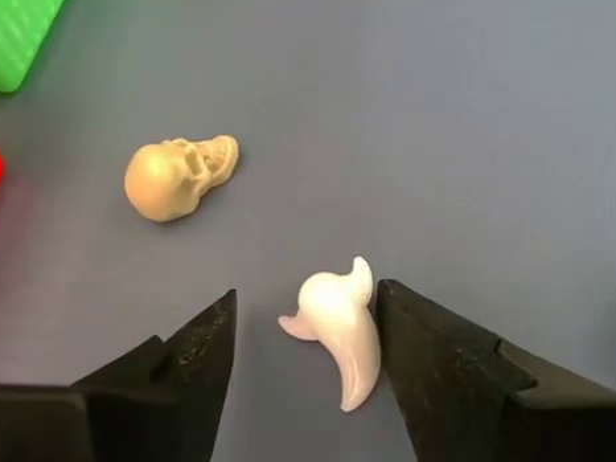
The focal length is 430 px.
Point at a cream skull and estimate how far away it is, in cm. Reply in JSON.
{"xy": [179, 178], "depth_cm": 11.9}
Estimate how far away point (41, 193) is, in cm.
14.9
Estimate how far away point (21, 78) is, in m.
0.166
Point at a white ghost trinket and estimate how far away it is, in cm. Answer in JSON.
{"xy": [341, 342], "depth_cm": 10.2}
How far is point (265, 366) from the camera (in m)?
0.116
